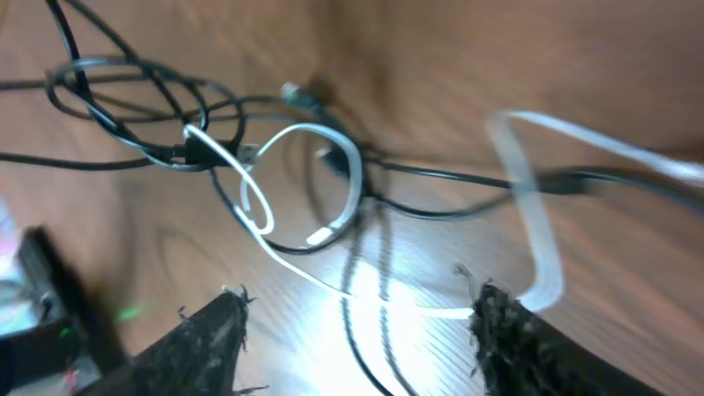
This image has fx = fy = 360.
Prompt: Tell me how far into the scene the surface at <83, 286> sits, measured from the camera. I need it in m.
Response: 0.480 meters, roughly.

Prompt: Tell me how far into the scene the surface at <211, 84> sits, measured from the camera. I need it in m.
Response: 0.364 meters, roughly.

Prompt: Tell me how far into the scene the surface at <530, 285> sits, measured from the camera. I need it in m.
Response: 0.221 meters, roughly.

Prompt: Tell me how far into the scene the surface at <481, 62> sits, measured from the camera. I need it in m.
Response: 0.238 meters, roughly.

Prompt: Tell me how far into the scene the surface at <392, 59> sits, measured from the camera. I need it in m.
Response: 0.269 meters, roughly.

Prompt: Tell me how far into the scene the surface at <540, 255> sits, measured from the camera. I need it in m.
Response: 0.219 meters, roughly.

